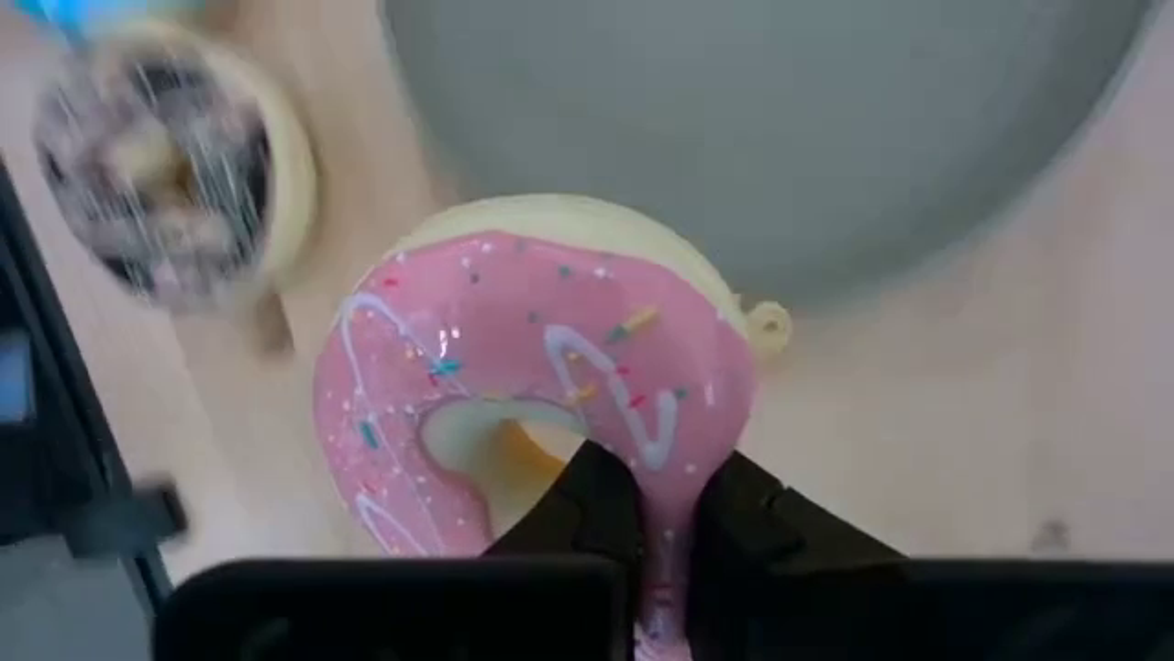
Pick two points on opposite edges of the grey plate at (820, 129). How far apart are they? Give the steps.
Actual size ~ 17.3 cm
Edges: (439, 151), (1057, 151)
Size in pixels = 1057 - 439 = 618 px
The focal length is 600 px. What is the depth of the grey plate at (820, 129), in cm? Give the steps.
Depth = focal length * actual size / size in pixels = 600 * 17.3 / 618 = 16.8 cm
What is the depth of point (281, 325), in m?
0.212
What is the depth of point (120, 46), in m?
0.183
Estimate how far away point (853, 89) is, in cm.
16.5
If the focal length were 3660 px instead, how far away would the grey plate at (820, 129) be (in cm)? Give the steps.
Depth = focal length * actual size / size in pixels = 3660 * 17.3 / 618 = 102.5 cm
